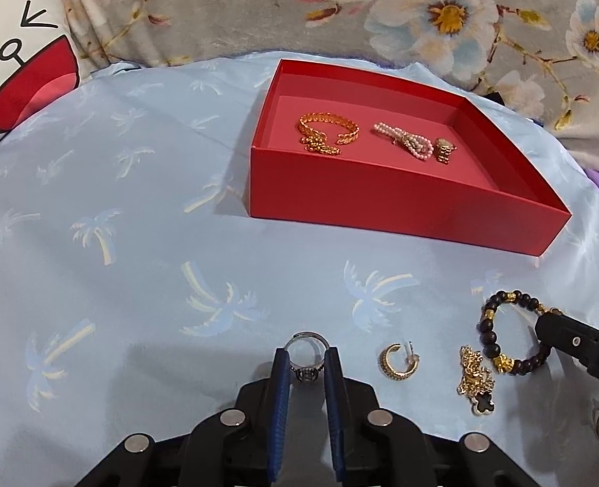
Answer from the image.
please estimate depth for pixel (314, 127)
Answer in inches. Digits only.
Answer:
11.8
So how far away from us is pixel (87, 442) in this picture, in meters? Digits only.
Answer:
0.087
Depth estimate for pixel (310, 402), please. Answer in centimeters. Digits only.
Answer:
11.7
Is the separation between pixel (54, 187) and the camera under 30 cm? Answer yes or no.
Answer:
yes
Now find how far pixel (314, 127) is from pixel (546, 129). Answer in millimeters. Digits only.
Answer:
538
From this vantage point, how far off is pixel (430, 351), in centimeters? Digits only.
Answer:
14.1
